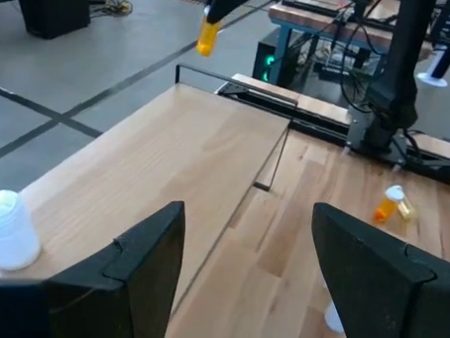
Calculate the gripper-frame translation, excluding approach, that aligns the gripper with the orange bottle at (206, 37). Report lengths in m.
left: 0.037, up: 0.066
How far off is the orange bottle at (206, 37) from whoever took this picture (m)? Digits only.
0.417
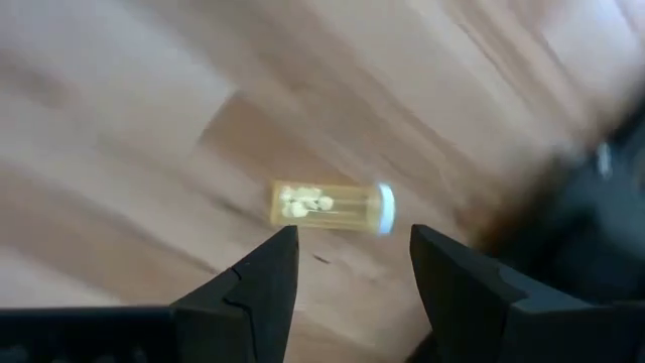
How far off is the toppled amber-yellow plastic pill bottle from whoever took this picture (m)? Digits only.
0.191
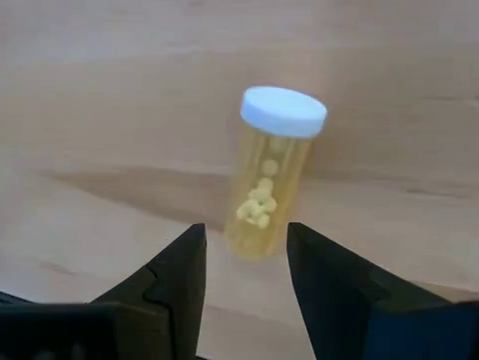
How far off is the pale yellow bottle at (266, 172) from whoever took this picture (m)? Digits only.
0.120
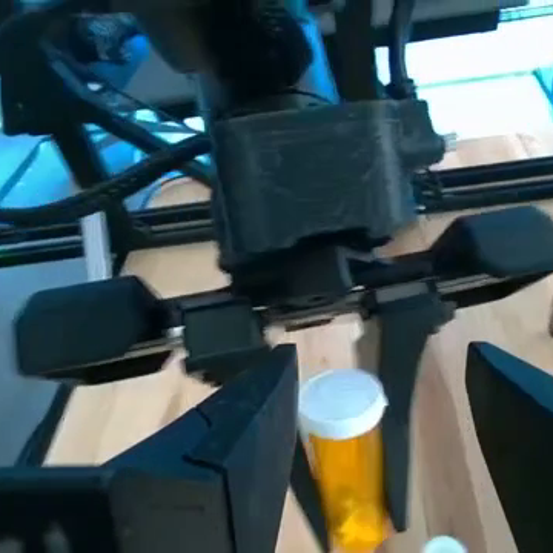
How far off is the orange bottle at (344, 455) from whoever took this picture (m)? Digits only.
0.162
